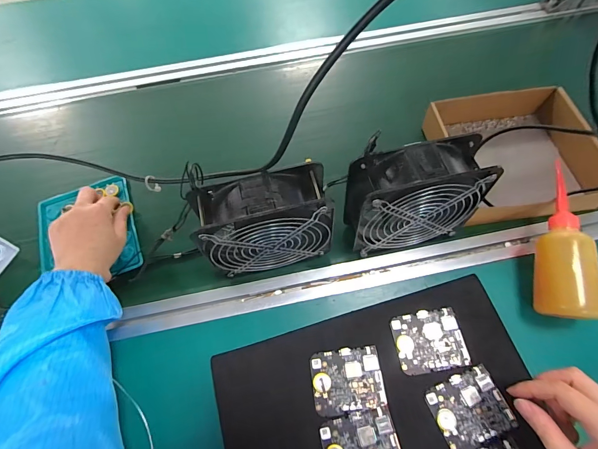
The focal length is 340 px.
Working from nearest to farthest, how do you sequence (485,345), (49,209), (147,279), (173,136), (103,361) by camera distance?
(103,361) → (485,345) → (147,279) → (49,209) → (173,136)

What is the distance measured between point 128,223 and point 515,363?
53.1 cm

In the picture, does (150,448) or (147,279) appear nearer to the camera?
(150,448)

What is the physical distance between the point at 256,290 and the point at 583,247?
0.394 meters

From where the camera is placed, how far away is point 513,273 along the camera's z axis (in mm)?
437

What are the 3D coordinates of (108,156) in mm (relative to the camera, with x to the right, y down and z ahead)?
(-402, -144, 710)

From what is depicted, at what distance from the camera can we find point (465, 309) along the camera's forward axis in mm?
412

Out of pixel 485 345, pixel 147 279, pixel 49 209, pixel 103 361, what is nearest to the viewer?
pixel 103 361

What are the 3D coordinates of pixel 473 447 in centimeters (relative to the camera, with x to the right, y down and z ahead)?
(18.3, 23.3, 35.1)

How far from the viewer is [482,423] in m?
0.360

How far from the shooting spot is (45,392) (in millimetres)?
296

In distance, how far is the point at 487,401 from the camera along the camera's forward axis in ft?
1.209

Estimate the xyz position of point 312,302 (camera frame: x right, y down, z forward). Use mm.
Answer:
(18, 101, 434)

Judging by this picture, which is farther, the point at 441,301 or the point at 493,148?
the point at 493,148

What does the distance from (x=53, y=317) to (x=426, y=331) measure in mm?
403

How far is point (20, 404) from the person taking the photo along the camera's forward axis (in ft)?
0.926

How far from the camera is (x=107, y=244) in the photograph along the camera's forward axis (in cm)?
42.2

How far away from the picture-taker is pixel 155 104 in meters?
0.726

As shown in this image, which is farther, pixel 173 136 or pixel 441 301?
pixel 173 136

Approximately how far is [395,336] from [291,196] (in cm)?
21.0

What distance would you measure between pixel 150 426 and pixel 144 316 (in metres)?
0.134

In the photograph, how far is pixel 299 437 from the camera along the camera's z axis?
36.5cm

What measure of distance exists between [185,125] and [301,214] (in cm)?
53.9
